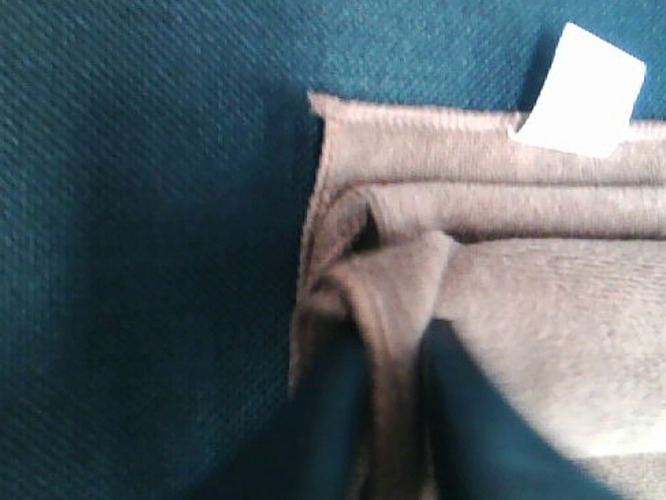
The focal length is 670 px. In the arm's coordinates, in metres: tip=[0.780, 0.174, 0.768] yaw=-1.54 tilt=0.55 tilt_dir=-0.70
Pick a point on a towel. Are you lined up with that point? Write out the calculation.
Towel: pixel (639, 332)
Spot straight below the gripper: (324, 335)
Gap right in the picture ≈ 0.065 m
Gap up in the picture ≈ 0.002 m
Picture right, in the arm's axes = (cos(yaw), sin(yaw)) = (cos(-1.54), sin(-1.54)) = (0.031, -1.000)
Picture up, in the arm's axes = (-sin(yaw), cos(yaw)) = (1.000, 0.031)
Move = gap right · picture right + gap up · picture up = 0.065 · (0.031, -1.000) + 0.002 · (1.000, 0.031) = (0.004, -0.065) m
Target = tip + move = (0.780, 0.174) + (0.004, -0.065) = (0.784, 0.109) m
Length of the move = √(0.004² + (-0.065)²) = 0.065 m
Lined up (within 0.02 m)? 0.065 ≥ 0.02, so no
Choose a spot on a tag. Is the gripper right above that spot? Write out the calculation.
Tag: pixel (580, 90)
Spot straight below the gripper: (324, 335)
Gap right in the picture ≈ 0.070 m
Gap up in the picture ≈ 0.062 m
Picture right, in the arm's axes = (cos(yaw), sin(yaw)) = (cos(-1.54), sin(-1.54)) = (0.031, -1.000)
Picture up, in the arm's axes = (-sin(yaw), cos(yaw)) = (1.000, 0.031)
Move = gap right · picture right + gap up · picture up = 0.070 · (0.031, -1.000) + 0.062 · (1.000, 0.031) = (0.064, -0.068) m
Target = tip + move = (0.780, 0.174) + (0.064, -0.068) = (0.844, 0.106) m
Length of the move = √(0.064² + (-0.068)²) = 0.093 m
Lined up (within 0.02 m)? 0.093 ≥ 0.02, so no
